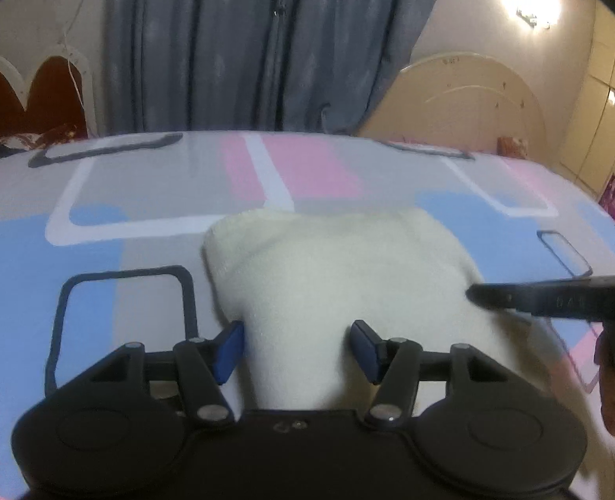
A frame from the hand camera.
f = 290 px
Query: Which of the small cream garment at <339, 276> or the bedsheet at <111, 182> is the shorter distance from the camera? Reply in plain English.
Result: The small cream garment is closer.
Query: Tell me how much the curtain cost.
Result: I can't tell what the curtain cost from a photo.
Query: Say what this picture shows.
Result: A gripper's-eye view shows a pale cream piece of cloth being held up over a bed with a patterned sheet, with a dark curtain behind.
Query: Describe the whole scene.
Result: A black gripper with blue pads reaches toward a cream cloth above a bed, and another dark tool holds the cloth from the right. The bedsheet is grey, blue and pink with white and black rounded outlines. Behind the bed are a grey-blue curtain, a rounded tan panel leaning by the wall, and a bright light high up on the right.
